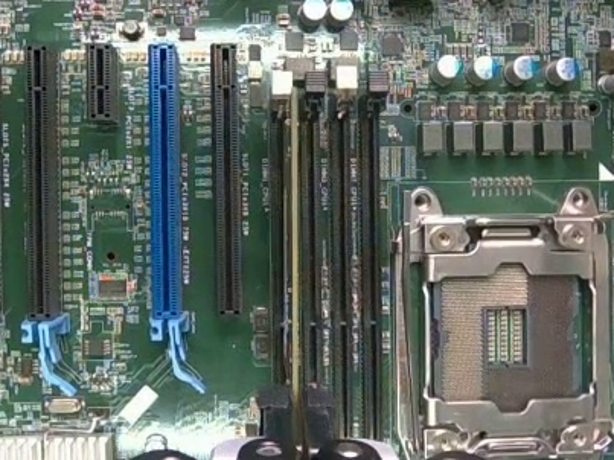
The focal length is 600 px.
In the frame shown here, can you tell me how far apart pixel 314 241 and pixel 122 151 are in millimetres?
72

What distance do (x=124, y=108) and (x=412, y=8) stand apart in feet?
0.346

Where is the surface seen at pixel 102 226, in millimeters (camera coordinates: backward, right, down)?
(-199, -69, -1)

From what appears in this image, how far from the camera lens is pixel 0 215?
19.5 centimetres

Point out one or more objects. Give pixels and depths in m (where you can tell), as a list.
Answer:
- ram (296, 249)
- empty CPU socket (505, 334): 0.214 m
- motherboard (113, 220): 0.200 m

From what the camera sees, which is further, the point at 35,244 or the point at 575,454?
the point at 575,454

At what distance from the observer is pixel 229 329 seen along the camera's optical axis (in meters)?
0.205

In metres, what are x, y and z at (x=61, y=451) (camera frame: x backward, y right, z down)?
(-0.193, -0.080, 0.073)

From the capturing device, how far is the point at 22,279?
0.646ft

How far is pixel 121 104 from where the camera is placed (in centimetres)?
19.8

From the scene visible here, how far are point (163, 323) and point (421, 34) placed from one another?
0.433 ft

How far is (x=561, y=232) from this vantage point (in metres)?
0.214

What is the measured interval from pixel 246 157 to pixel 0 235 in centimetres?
8.7

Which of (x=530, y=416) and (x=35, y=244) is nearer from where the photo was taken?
(x=35, y=244)

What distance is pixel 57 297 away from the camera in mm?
195

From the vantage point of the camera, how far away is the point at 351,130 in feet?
0.675

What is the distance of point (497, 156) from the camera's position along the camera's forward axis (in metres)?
0.214
